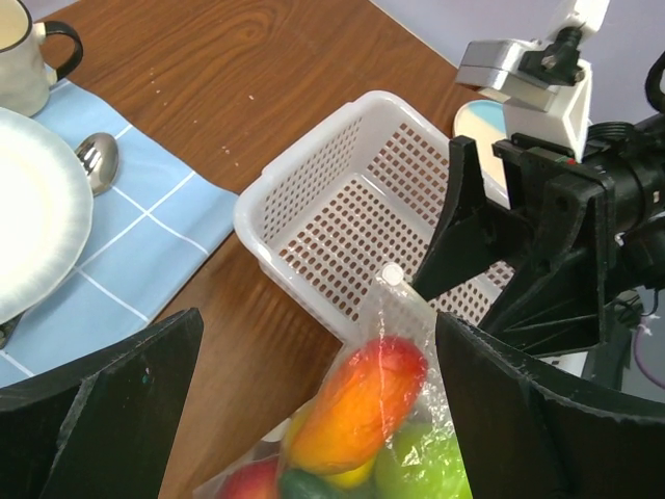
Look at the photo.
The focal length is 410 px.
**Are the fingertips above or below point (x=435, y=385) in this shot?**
Above.

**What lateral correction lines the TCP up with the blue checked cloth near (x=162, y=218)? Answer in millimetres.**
Left: 168 millimetres.

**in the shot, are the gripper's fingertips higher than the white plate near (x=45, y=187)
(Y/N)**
N.

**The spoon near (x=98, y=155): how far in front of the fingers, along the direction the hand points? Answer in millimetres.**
243 millimetres.

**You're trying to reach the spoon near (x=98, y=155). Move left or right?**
Left.

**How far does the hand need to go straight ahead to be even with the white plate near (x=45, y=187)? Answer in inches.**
7.7 inches.

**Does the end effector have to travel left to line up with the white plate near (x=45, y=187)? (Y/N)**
Y.

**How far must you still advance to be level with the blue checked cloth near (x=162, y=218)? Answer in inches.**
8.5 inches.

